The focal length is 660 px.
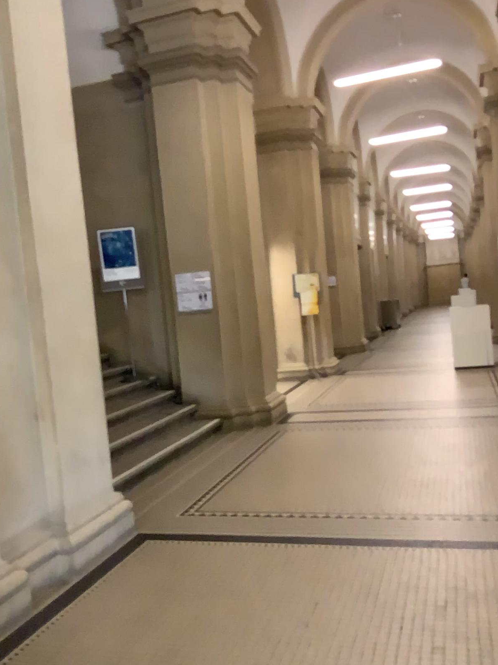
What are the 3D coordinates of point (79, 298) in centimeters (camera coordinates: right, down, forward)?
(-103, -21, 397)

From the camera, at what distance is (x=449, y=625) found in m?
2.76

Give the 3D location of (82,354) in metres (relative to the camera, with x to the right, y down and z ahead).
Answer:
(-1.01, 0.13, 3.97)

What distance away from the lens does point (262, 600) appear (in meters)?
3.16

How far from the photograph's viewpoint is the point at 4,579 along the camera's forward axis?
10.2 feet

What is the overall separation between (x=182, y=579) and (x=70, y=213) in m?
2.20

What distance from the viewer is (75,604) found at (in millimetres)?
3280

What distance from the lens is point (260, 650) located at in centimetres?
270

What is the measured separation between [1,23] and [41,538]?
2.79 metres

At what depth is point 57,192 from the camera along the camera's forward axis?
12.8 ft

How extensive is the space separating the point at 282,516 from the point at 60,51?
321 cm

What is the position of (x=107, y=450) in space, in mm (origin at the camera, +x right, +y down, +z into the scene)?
(-919, 767, 4253)

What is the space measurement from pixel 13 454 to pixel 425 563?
7.29ft

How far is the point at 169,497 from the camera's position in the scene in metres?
4.81

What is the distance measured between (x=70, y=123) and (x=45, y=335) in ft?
4.38

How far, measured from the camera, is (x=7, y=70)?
11.8ft

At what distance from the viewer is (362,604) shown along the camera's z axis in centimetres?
302
